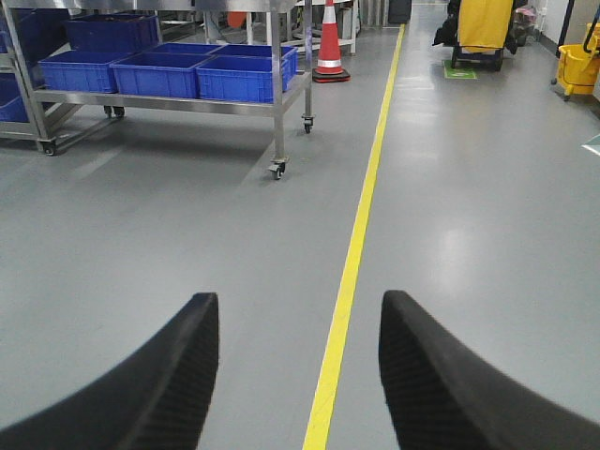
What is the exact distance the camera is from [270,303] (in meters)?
1.620

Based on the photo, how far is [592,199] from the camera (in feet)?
8.212

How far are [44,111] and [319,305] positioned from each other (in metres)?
2.183

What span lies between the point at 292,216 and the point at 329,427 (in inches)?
46.89

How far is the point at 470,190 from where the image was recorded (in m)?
2.606

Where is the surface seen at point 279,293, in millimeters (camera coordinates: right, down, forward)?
(-67, 301, 1663)

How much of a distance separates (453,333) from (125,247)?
4.535 feet

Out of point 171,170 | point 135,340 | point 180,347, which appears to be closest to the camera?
point 180,347

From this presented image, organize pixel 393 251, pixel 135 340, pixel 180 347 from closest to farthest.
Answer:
pixel 180 347
pixel 135 340
pixel 393 251

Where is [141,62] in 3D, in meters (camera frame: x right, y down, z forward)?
(-0.885, -0.834, 2.625)

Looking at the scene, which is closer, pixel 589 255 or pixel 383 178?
pixel 589 255

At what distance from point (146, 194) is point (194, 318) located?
244.6 cm

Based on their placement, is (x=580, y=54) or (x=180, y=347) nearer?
(x=180, y=347)

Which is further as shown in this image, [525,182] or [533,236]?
[525,182]

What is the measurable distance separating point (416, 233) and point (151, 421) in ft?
7.095

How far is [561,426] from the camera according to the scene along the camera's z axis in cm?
6.5

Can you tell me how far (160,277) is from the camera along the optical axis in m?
1.718

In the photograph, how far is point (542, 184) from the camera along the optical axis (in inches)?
104.86

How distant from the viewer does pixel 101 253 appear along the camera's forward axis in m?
1.993

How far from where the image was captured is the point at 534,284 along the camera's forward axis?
1828 mm

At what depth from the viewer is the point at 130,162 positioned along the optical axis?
2.675 metres

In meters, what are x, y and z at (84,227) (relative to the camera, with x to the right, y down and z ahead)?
(-0.982, 0.079, 2.146)

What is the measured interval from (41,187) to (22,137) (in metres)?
0.592
